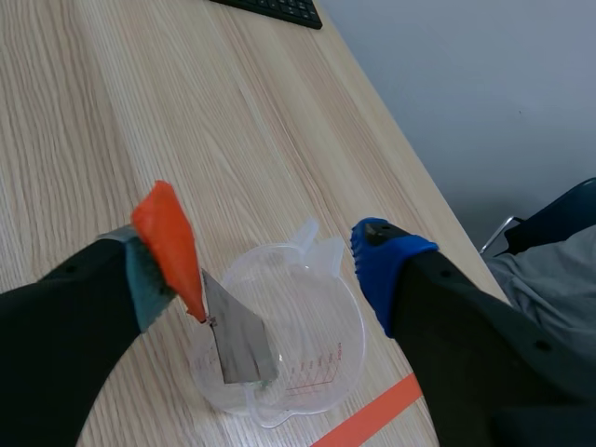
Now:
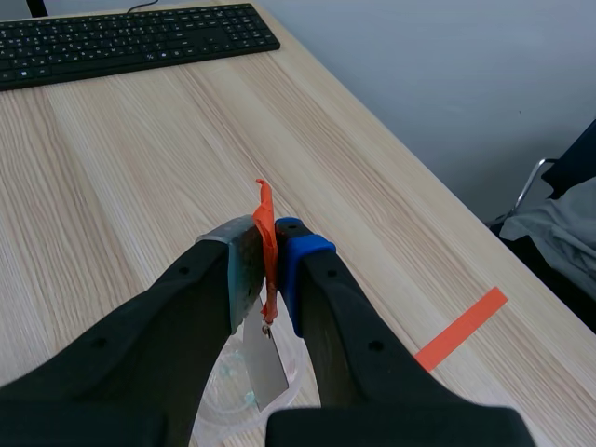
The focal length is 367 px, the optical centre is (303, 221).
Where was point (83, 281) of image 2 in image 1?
[79, 196]
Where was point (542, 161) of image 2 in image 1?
[510, 218]
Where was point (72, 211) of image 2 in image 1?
[78, 112]
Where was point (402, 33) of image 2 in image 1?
[428, 60]
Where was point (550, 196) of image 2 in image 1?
[507, 251]
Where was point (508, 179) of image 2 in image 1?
[471, 227]
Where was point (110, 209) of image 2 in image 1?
[125, 125]
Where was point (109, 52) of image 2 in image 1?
out of view
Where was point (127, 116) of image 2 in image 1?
[158, 33]
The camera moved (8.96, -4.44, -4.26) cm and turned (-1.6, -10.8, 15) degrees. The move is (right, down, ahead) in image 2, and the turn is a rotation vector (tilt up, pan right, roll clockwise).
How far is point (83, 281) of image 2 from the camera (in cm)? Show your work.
In image 1: (79, 196)
Lens distortion: small
Corrected for the turn = (79, 196) rotated by (1.6, 10.8, -15) degrees = (164, 234)
Disparity in x = 164 − 83 = 81 px
Pixels from centre = 164 − 303 = -139 px
Depth = (focal length × move right − pixels from centre × move ahead) ÷ disparity = (367 × 8.96 − (-139) × (-4.26)) ÷ 81 = (3288.32 − 592.14) ÷ 81 = 2696.18 ÷ 81 = 33.3 cm
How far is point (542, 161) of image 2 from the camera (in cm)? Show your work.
In image 1: (510, 218)
Lens distortion: small
Corrected for the turn = (510, 218) rotated by (1.6, 10.8, -15) degrees = (602, 136)
Disparity in x = 602 − 542 = 60 px
Pixels from centre = 602 − 303 = 299 px
Depth = (focal length × move right − pixels from centre × move ahead) ÷ disparity = (367 × 8.96 − 299 × (-4.26)) ÷ 60 = (3288.32 − (-1273.74)) ÷ 60 = 4562.06 ÷ 60 = 76.0 cm
